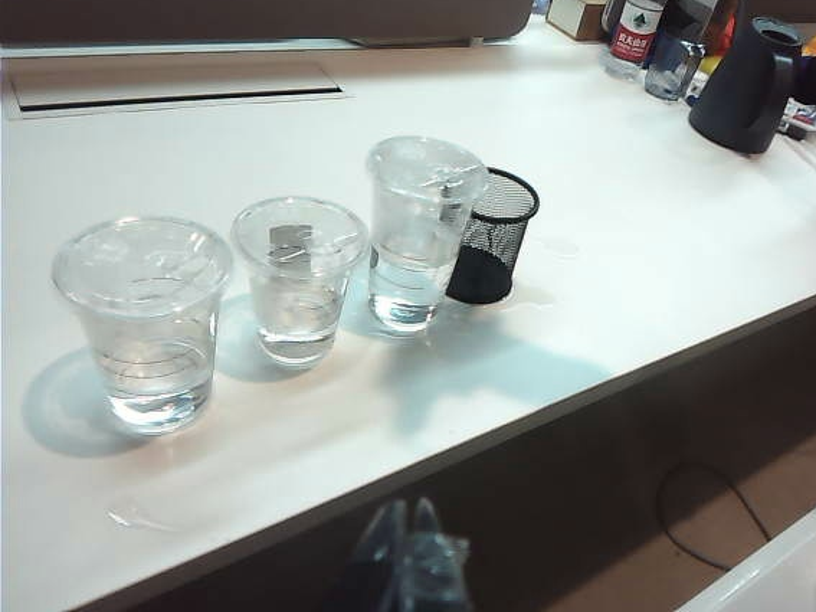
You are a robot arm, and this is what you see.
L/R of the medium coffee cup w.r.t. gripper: Left.
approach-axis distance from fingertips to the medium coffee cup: 9in.
